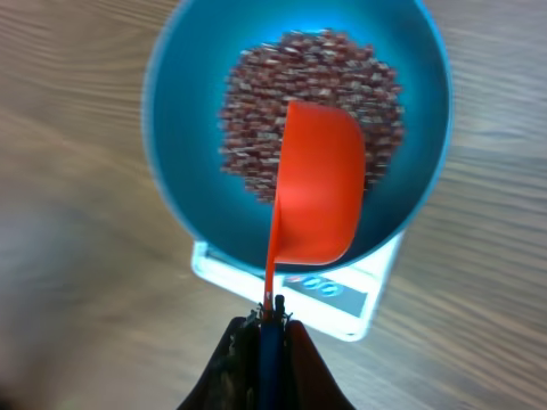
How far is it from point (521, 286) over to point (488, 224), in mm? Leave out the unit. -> 47
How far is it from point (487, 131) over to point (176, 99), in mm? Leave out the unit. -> 205
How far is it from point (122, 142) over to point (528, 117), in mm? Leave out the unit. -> 333
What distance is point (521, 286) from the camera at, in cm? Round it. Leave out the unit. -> 25
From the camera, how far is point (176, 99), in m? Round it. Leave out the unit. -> 0.23
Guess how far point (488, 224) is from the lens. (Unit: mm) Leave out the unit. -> 250
